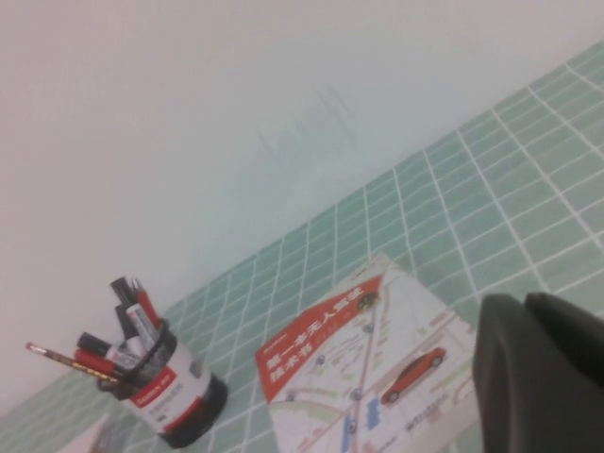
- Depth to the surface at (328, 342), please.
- 49 centimeters.
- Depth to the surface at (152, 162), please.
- 77 centimeters.
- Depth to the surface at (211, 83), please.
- 70 centimeters.
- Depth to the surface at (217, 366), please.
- 62 centimeters.
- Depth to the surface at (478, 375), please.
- 12 centimeters.
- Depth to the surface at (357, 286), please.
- 53 centimeters.
